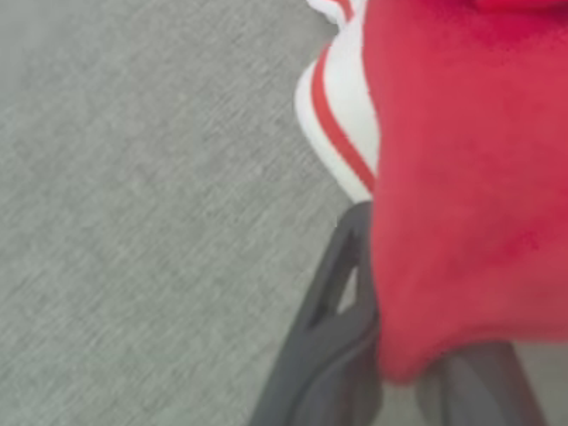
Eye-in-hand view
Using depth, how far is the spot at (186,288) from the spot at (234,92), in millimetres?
64 millimeters

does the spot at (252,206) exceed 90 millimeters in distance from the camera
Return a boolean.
True

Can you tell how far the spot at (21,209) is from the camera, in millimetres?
236 millimeters

